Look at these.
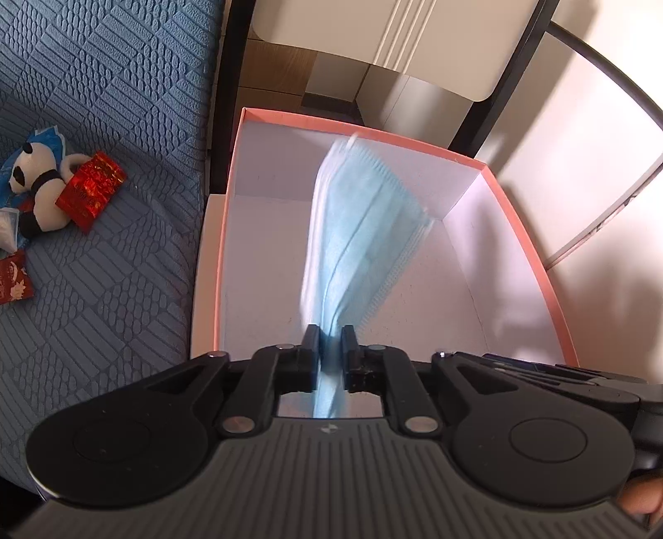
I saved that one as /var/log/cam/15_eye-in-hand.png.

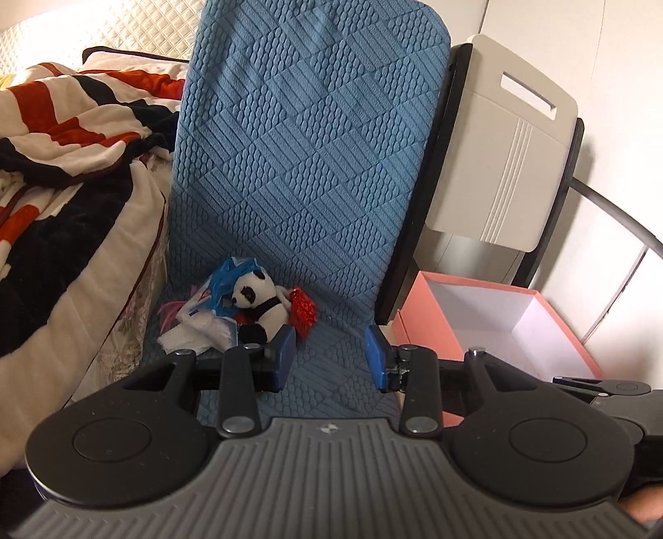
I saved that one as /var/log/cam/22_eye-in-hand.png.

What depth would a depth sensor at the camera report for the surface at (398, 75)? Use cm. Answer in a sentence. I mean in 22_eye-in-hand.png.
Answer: It's about 37.2 centimetres away.
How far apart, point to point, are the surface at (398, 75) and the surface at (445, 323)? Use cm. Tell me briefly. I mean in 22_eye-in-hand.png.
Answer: Around 34.6 centimetres, point to point.
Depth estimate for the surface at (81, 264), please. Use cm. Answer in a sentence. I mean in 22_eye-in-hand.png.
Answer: The camera is 23.9 centimetres from the surface at (81, 264).
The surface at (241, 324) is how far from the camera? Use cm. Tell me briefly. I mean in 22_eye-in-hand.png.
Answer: 42.1 centimetres, roughly.
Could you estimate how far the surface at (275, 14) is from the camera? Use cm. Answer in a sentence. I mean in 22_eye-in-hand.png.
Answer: The camera is 31.6 centimetres from the surface at (275, 14).
